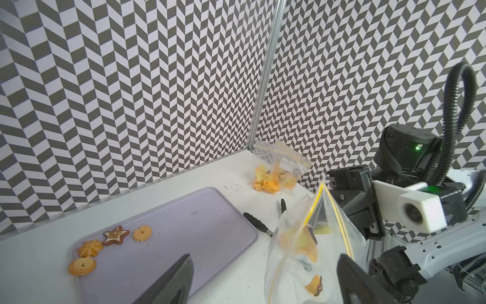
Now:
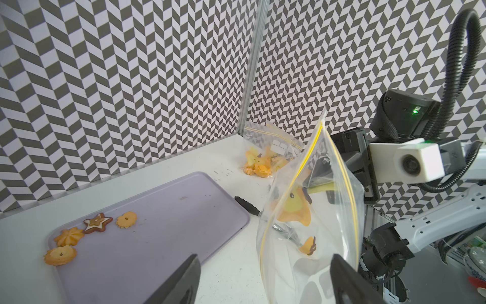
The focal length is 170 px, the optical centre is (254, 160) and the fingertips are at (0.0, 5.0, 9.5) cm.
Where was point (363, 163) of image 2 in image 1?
[367, 202]
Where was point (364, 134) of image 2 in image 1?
[368, 172]
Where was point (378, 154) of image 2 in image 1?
[382, 193]
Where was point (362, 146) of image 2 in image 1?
[366, 185]
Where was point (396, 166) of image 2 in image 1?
[399, 211]
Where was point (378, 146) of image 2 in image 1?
[381, 185]
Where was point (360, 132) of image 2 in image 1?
[364, 172]
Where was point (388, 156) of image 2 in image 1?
[392, 200]
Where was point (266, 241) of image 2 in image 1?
[275, 277]
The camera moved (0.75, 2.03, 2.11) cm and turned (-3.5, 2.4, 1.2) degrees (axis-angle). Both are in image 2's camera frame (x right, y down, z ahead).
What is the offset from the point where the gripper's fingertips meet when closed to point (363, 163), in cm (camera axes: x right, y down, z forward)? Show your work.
In image 1: (367, 202)
Lens distortion: small, but non-square pixels can throw off triangulation
Depth by eye ≈ 21.2 cm
Right of the camera ≈ 13.4 cm
Down from the camera ≈ 0.2 cm
Offset = (right, down, depth) − fingertips = (13.4, 0.2, 21.2) − (0.0, 5.0, 9.5) = (13.4, -4.8, 11.7) cm
Between the fingers? no
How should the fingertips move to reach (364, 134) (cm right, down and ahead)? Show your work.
In image 1: (368, 172)
Lens distortion: small, but non-square pixels can throw off triangulation
Depth by eye ≈ 22.1 cm
Right of the camera = (x − centre x) × depth ÷ focal length = (364 − 254) × 22.1 ÷ 170 = 14.3 cm
Down from the camera = (y − centre y) × depth ÷ focal length = (134 − 160) × 22.1 ÷ 170 = -3.4 cm
Offset = (right, down, depth) − fingertips = (14.3, -3.4, 22.1) − (0.0, 5.0, 9.5) = (14.3, -8.4, 12.6) cm
Between the fingers? no
